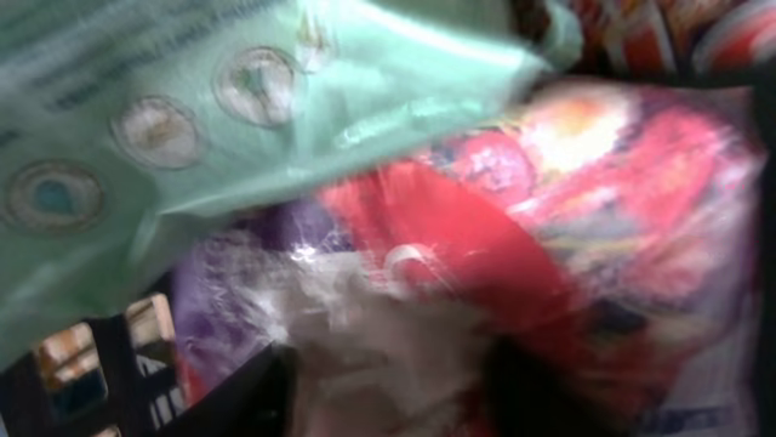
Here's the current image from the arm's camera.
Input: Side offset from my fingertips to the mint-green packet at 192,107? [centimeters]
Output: left 3.1 centimeters
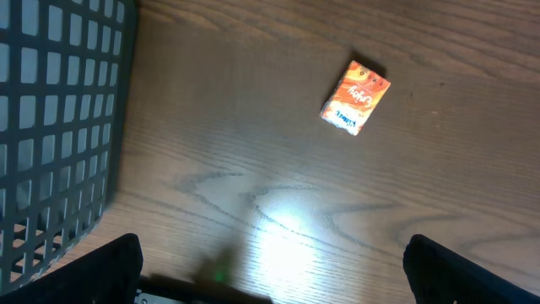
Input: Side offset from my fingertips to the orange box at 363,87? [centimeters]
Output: right 10.5 centimeters
